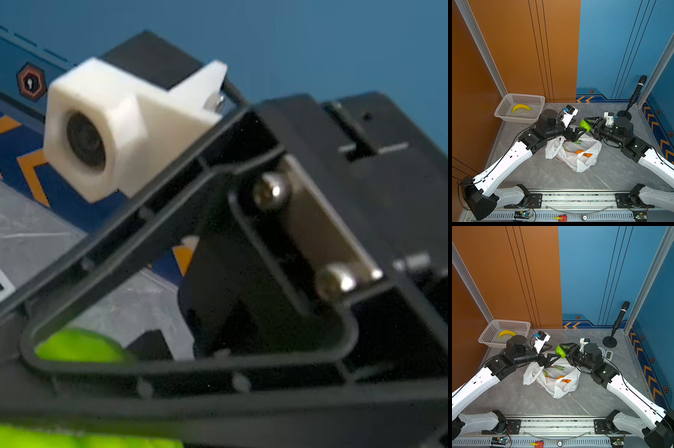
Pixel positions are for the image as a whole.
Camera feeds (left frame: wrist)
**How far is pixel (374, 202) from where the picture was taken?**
That's 11.9 cm.

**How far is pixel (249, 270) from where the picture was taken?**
That's 12.0 cm.

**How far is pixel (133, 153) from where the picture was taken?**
That's 18.3 cm.

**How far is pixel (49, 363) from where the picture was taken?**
That's 8.9 cm.

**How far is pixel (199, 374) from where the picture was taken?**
That's 9.5 cm.

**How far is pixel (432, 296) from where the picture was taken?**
That's 11.6 cm.

